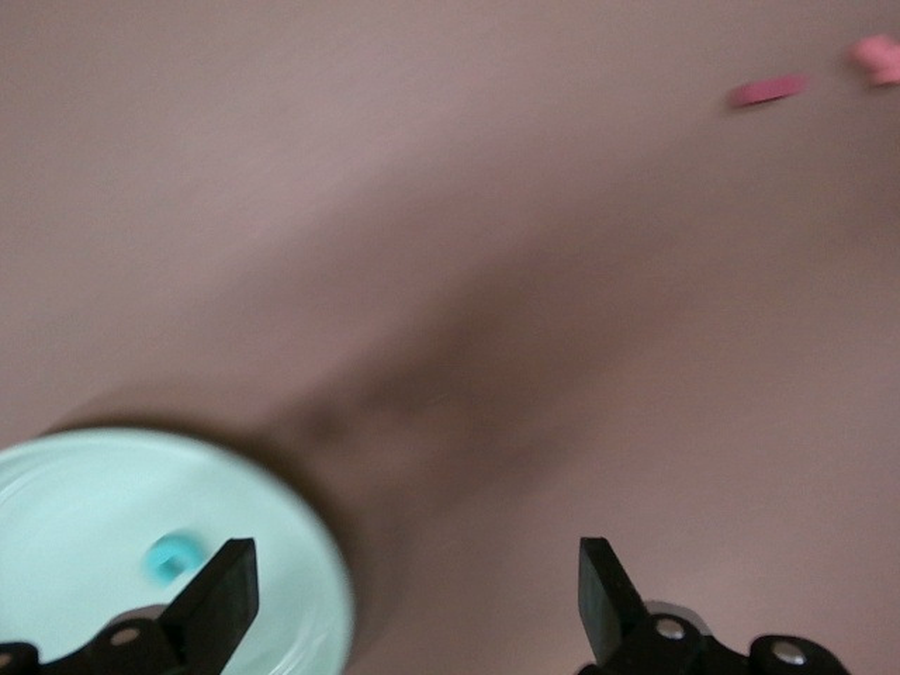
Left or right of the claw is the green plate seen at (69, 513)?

left

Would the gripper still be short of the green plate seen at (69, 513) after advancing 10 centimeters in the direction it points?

no

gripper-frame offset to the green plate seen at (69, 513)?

16.5 centimeters to the left / 2.2 centimeters down / 7.9 centimeters forward

